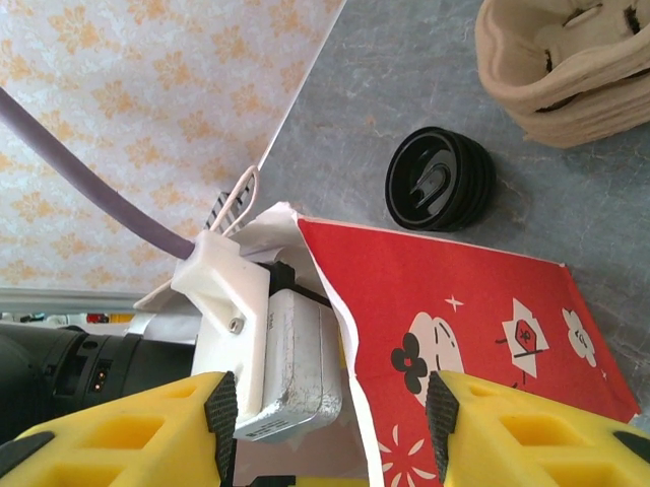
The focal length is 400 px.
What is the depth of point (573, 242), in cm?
30.1
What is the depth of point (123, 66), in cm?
55.1
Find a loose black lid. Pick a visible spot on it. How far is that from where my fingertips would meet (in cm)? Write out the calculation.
Where the fingertips would meet: at (330, 389), depth ≈ 9.3 cm
Loose black lid: at (439, 183), depth ≈ 33.4 cm
Forward = object depth − fingertip depth = 33.4 − 9.3 = 24.1 cm
Right of the fingertips ≈ 9.2 cm
Down from the fingertips ≈ -8.3 cm
Straight-line distance = √(forward² + right² + down²) = √(24.1² + 9.2² + (-8.3)²) = 27.1 cm
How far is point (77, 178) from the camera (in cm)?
11.9
